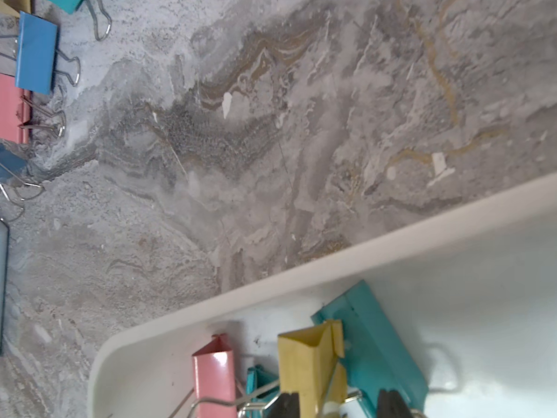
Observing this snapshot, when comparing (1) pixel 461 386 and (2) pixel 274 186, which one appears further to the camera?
(2) pixel 274 186

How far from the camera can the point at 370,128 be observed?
12.9 centimetres

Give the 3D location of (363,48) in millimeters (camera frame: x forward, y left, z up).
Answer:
(129, -36, 62)

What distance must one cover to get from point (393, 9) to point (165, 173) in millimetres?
154

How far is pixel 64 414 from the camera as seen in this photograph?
32.6cm

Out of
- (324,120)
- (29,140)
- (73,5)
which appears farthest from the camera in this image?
(29,140)

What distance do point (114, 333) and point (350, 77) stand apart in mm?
244

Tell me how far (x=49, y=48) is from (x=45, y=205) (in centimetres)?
11.7

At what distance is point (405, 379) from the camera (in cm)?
11.0

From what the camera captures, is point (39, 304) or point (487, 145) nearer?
point (487, 145)

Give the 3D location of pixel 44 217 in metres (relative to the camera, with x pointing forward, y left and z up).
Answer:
(0.312, 0.194, -0.008)

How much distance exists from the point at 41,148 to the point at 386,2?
29.7 cm

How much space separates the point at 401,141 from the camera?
121 millimetres

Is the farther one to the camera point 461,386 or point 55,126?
point 55,126

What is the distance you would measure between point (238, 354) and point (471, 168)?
0.148 metres

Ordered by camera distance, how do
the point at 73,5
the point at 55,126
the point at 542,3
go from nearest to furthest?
the point at 542,3
the point at 73,5
the point at 55,126

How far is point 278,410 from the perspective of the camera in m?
0.082

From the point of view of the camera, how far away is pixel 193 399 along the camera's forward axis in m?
0.172

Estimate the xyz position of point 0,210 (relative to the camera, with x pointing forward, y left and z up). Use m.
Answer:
(0.369, 0.267, -0.003)

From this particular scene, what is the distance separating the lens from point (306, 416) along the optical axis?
0.308 feet

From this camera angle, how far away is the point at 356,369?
11.5 centimetres

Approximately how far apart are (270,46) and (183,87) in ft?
0.206

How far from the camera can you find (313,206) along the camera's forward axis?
0.487 feet
